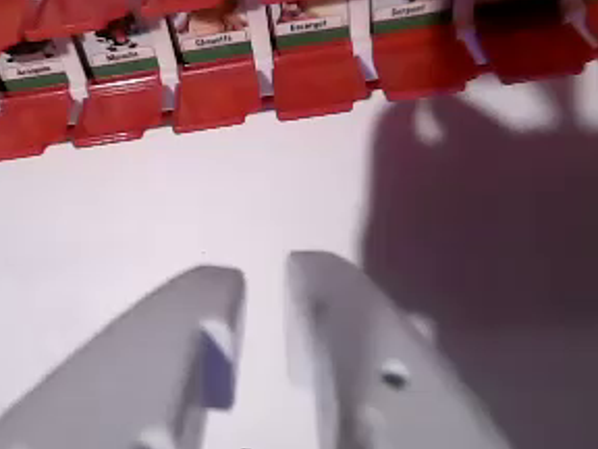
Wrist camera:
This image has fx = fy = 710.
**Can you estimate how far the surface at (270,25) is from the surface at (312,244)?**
Around 7.7cm

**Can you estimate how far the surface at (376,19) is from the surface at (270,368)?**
Around 12.4cm

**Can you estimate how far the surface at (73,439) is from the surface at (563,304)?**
Around 21.6cm

